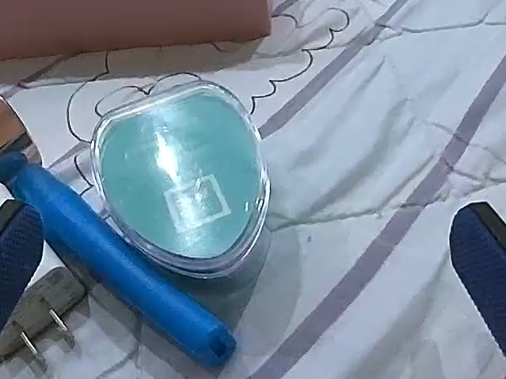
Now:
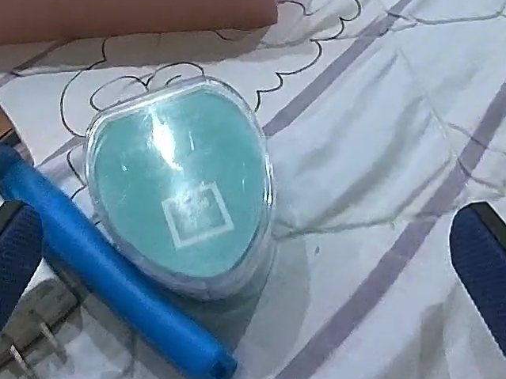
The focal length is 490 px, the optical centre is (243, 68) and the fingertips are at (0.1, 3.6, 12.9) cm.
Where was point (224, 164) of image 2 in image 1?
[221, 158]
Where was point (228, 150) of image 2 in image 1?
[225, 146]
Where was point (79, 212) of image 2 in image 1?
[88, 208]
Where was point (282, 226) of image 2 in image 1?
[275, 218]
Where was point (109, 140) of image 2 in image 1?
[113, 141]
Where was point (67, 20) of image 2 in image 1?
[70, 35]
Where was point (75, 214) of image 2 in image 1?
[84, 209]
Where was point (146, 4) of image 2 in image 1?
[146, 19]
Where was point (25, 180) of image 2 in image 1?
[35, 180]
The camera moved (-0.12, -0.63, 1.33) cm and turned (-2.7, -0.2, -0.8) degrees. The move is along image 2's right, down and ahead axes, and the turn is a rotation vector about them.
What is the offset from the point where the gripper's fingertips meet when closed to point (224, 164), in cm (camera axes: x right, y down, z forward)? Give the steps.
Same point in image 1: (221, 158)
Lens distortion: small
With the camera's turn undone = (221, 158) rotated by (2.7, 0.2, 0.8) degrees = (222, 134)
Parallax in y = 134 − 164 = -30 px
Pixels from centre = 134 − 68 = 66 px
Depth = (focal length × move down − pixels from centre × move ahead) / parallax = (490 × (-0.63) − 66 × 1.33) / (-30) = (-308.7 − 87.78) / (-30) = -396.48 / (-30) = 13.2 cm
Right of the camera = (x − centre x) × depth / focal length = (224 − 243) × 13.2 / 490 = -0.5 cm
Down from the camera = (y − centre y) × depth / focal length = (164 − 68) × 13.2 / 490 = 2.6 cm
From the fingertips = (right, down, depth) − fingertips = (-0.5, 2.6, 13.2) − (0.1, 3.6, 12.9) = (-0.6, -1.0, 0.3) cm
Would closing now pinch that exact spot? maybe
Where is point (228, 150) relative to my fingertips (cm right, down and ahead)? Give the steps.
Same point in image 1: (225, 146)
Lens distortion: small
With the camera's turn undone = (225, 146) rotated by (2.7, 0.2, 0.8) degrees = (226, 122)
Parallax in y = 122 − 150 = -28 px
Pixels from centre = 122 − 68 = 54 px
Depth = (focal length × move down − pixels from centre × move ahead) / parallax = (490 × (-0.63) − 54 × 1.33) / (-28) = (-308.7 − 71.82) / (-28) = -380.52 / (-28) = 13.6 cm
Right of the camera = (x − centre x) × depth / focal length = (228 − 243) × 13.6 / 490 = -0.4 cm
Down from the camera = (y − centre y) × depth / focal length = (150 − 68) × 13.6 / 490 = 2.3 cm
From the fingertips = (right, down, depth) − fingertips = (-0.4, 2.3, 13.6) − (0.1, 3.6, 12.9) = (-0.5, -1.3, 0.7) cm
Would closing now pinch that exact spot? maybe
